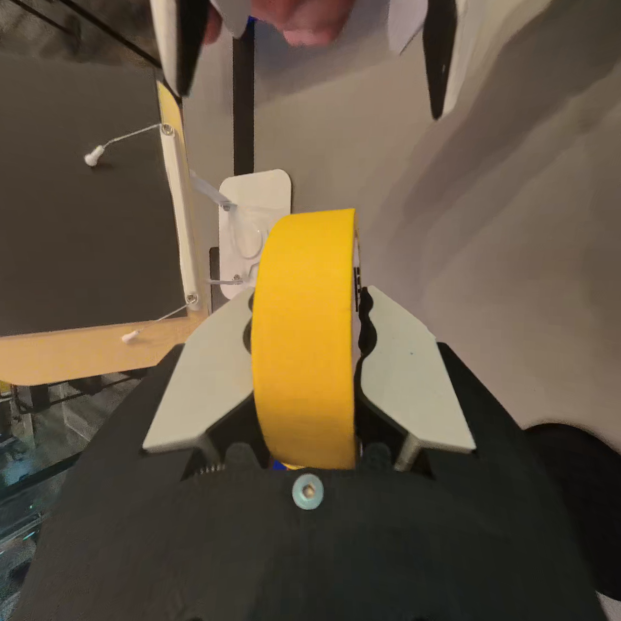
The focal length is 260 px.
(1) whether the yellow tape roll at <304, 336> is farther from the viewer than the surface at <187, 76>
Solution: no
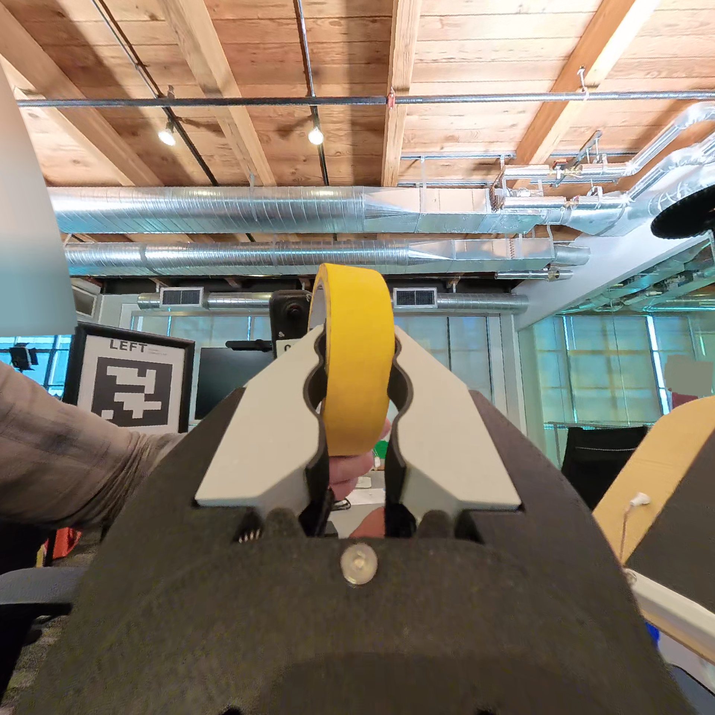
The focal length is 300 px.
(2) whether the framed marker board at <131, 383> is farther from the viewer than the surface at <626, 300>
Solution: no
